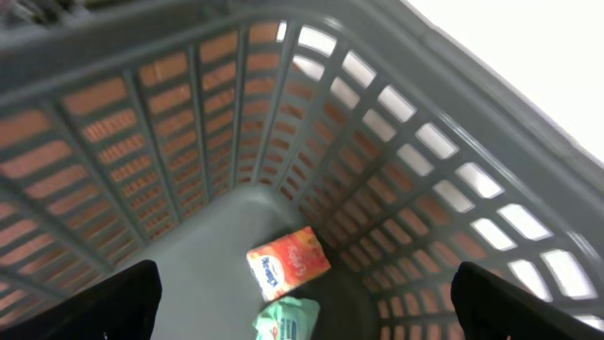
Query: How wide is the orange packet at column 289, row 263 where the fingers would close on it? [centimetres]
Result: It measures about 5.2 centimetres.
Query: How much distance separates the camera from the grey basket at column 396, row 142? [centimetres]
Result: 20.9 centimetres from the camera.
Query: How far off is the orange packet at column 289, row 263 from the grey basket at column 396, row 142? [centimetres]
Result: I'd say 17.4 centimetres.
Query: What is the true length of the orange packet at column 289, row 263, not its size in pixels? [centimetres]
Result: around 7.6 centimetres
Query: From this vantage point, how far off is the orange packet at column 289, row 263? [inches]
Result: It's roughly 12.4 inches from the lens.
